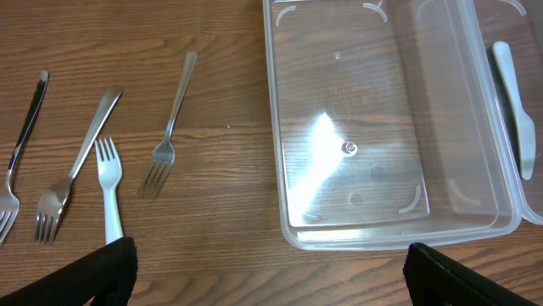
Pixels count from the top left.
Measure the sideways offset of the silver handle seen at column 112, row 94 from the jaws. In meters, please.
Maybe 0.189 m left.
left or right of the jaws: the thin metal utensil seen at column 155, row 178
Left!
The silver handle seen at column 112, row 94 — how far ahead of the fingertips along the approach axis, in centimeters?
Close to 25.0 cm.
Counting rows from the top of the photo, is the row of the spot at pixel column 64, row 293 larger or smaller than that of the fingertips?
The row number is larger for the spot at pixel column 64, row 293.
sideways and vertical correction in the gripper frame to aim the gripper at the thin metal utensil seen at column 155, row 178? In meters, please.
It's 0.128 m left and 0.085 m down in the gripper's frame.
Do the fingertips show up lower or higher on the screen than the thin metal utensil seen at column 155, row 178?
The fingertips are lower in the picture.
